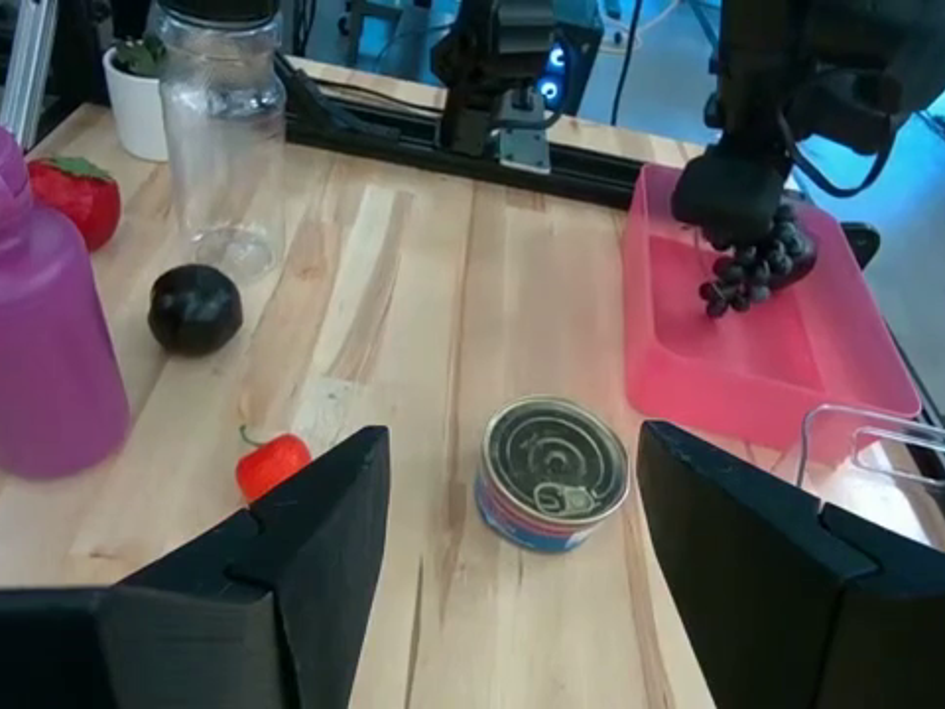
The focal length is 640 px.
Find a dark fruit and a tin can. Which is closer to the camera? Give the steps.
Dark fruit: at (197, 304), depth ~ 39.1 cm
Tin can: at (552, 485), depth ~ 35.1 cm
Depths: 35.1 < 39.1
Closer to the camera: tin can
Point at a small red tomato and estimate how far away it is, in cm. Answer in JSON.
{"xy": [73, 188], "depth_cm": 42.4}
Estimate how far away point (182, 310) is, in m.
0.387
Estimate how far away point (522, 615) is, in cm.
33.8
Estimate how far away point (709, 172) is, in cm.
41.0
